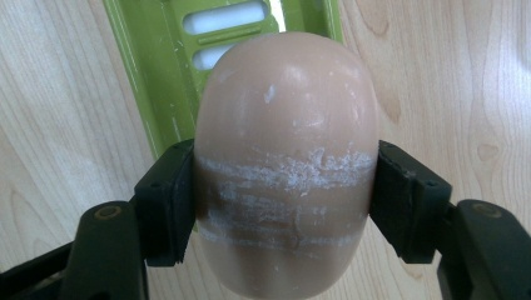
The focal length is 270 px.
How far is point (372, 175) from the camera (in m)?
0.072
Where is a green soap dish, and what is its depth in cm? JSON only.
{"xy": [174, 34], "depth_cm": 12.0}
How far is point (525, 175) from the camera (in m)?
0.177
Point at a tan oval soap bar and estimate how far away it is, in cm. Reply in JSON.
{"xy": [286, 149], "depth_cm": 6.1}
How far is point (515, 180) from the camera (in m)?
0.177
